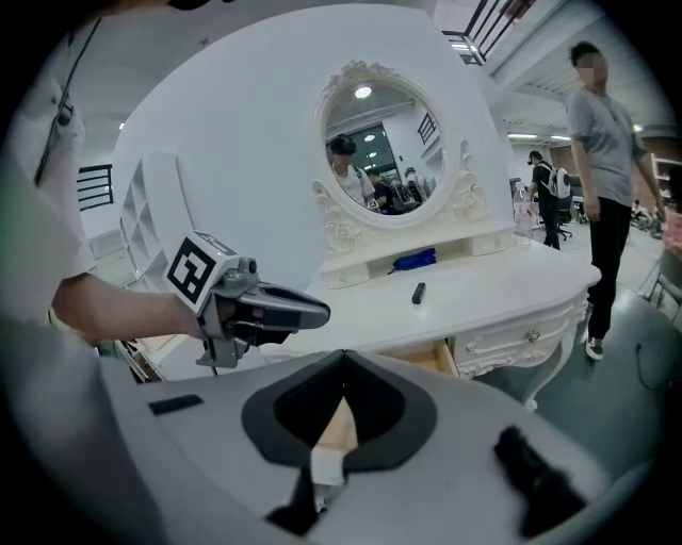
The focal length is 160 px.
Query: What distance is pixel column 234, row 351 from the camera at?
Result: The camera is 6.1 inches from pixel column 234, row 351.
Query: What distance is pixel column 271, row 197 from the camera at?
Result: The camera is 26.4 inches from pixel column 271, row 197.
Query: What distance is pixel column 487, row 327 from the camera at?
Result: The camera is 10.2 inches from pixel column 487, row 327.
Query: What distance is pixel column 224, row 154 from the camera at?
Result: The camera is 24.4 inches from pixel column 224, row 154.
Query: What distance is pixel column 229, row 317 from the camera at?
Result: The camera is 5.7 inches from pixel column 229, row 317.
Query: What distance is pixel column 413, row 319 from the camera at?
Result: The camera is 12.7 inches from pixel column 413, row 319.
